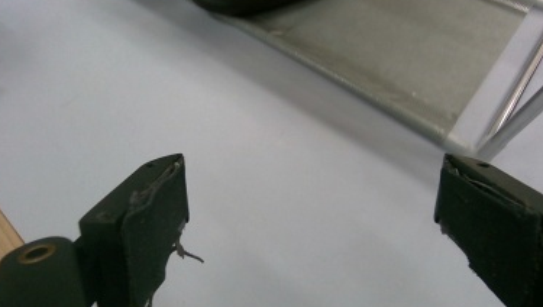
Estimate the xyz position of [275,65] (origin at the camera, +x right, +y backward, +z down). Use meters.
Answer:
(0.004, -0.287, -0.080)

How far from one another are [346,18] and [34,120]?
0.978 feet

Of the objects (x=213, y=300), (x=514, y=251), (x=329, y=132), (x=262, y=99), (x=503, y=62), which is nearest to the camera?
(x=514, y=251)

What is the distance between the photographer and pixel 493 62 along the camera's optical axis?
0.942ft

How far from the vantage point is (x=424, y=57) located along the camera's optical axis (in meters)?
0.29

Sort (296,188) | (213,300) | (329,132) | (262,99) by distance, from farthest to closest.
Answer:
(262,99) → (329,132) → (296,188) → (213,300)

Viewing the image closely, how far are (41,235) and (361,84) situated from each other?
0.839 feet

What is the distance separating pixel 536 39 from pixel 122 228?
409 mm

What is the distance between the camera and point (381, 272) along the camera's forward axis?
0.19 meters

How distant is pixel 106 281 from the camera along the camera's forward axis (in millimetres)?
68

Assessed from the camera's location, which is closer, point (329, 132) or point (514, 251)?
point (514, 251)

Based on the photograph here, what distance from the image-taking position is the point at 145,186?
0.08 meters

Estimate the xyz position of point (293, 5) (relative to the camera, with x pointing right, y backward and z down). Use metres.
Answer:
(0.024, -0.337, -0.160)

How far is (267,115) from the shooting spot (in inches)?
10.07

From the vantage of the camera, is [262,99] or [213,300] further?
[262,99]

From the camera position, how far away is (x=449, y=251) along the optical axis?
19.3 centimetres

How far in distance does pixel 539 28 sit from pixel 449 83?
151 mm

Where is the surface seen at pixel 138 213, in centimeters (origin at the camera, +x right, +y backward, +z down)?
(-2.9, -7.0, 1.3)

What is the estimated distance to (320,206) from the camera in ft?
0.69

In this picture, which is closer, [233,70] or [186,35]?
[233,70]

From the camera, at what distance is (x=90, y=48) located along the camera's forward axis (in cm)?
30.2

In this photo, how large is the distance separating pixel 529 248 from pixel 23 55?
381mm

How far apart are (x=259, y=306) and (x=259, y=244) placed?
0.04m
